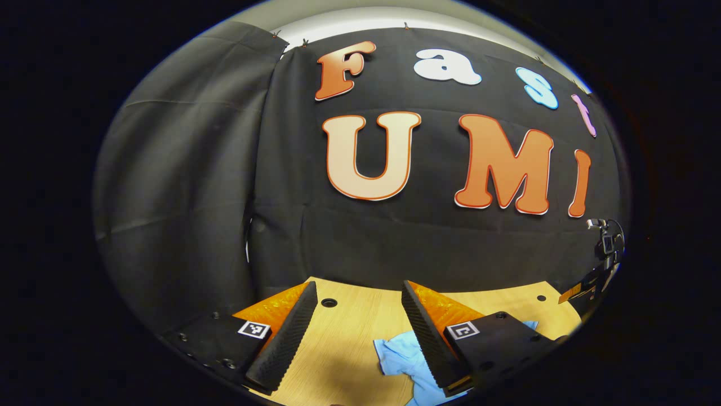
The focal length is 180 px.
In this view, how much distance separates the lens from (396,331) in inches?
15.10

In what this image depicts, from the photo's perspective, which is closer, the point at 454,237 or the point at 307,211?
the point at 454,237

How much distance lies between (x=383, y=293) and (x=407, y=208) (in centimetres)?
36.4

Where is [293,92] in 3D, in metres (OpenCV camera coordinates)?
(-0.265, -0.518, 0.543)

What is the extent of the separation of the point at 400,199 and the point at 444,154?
0.668ft

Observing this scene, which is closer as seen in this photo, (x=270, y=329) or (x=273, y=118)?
(x=270, y=329)

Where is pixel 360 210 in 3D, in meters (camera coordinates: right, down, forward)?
(-0.001, 0.009, 0.579)

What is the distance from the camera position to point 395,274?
1.934 feet

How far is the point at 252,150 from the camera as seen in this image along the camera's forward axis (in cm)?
50.2

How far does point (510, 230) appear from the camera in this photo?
408 mm

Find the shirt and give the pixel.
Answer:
[403, 358]

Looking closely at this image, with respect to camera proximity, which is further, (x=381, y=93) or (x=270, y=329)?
(x=381, y=93)

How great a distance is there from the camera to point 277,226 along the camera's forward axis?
0.59 metres

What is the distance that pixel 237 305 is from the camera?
41.6cm

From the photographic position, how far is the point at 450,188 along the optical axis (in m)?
0.47

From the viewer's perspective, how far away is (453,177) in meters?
0.46

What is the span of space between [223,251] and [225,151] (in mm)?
349

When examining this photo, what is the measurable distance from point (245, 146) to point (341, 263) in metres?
0.57
